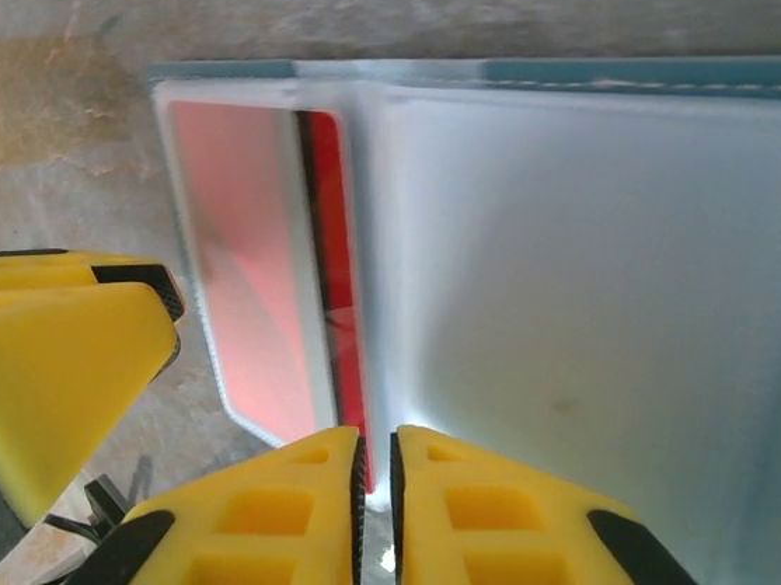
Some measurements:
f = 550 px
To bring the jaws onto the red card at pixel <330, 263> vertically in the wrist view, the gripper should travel 0.021 metres up.
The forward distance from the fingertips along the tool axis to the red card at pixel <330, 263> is 0.028 metres.
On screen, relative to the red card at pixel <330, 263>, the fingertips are lower.
